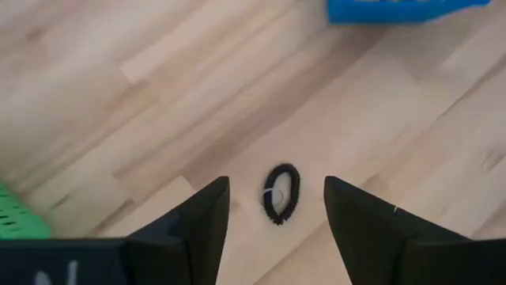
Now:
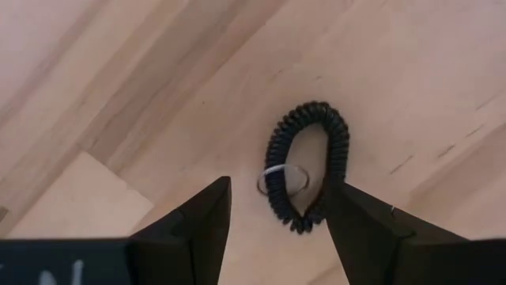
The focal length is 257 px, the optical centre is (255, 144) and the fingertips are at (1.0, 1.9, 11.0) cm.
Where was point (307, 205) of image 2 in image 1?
[282, 210]
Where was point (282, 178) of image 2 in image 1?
[270, 195]
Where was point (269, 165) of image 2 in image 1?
[265, 189]
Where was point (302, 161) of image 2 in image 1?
[280, 189]
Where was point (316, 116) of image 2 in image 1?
[286, 169]
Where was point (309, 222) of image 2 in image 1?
[281, 219]
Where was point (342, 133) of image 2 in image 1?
[297, 177]
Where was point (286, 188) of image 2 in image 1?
[272, 200]
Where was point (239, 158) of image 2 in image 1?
[250, 186]
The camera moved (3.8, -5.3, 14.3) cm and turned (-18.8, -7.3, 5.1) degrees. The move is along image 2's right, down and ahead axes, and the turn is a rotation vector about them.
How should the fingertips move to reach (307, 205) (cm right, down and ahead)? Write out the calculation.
Match in image 1: (282, 210)
Lens distortion: small
With the camera's turn undone = (282, 210) rotated by (18.8, 7.3, -5.1) degrees = (317, 121)
Parallax in y = 121 - 205 = -84 px
Pixels from centre = 121 - 144 = -23 px
Depth = (focal length * move down - pixels from centre * move ahead) / parallax = (257 * (-5.3) - (-23) * 14.3) / (-84) = (-1362.1 - (-328.9)) / (-84) = -1033.2 / (-84) = 12.3 cm
Right of the camera = (x - centre x) * depth / focal length = (307 - 255) * 12.3 / 257 = 2.5 cm
Down from the camera = (y - centre y) * depth / focal length = (205 - 144) * 12.3 / 257 = 2.9 cm
From the fingertips = (right, down, depth) - fingertips = (2.5, 2.9, 12.3) - (1.0, 1.9, 11.0) = (1.5, 1.0, 1.3) cm
Between the fingers? maybe
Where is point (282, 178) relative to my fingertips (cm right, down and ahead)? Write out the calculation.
Match in image 1: (270, 195)
Lens distortion: small
With the camera's turn undone = (270, 195) rotated by (18.8, 7.3, -5.1) degrees = (304, 107)
Parallax in y = 107 - 178 = -71 px
Pixels from centre = 107 - 144 = -37 px
Depth = (focal length * move down - pixels from centre * move ahead) / parallax = (257 * (-5.3) - (-37) * 14.3) / (-71) = (-1362.1 - (-529.1)) / (-71) = -833 / (-71) = 11.7 cm
Right of the camera = (x - centre x) * depth / focal length = (282 - 255) * 11.7 / 257 = 1.2 cm
Down from the camera = (y - centre y) * depth / focal length = (178 - 144) * 11.7 / 257 = 1.5 cm
From the fingertips = (right, down, depth) - fingertips = (1.2, 1.5, 11.7) - (1.0, 1.9, 11.0) = (0.2, -0.4, 0.7) cm
Between the fingers? maybe
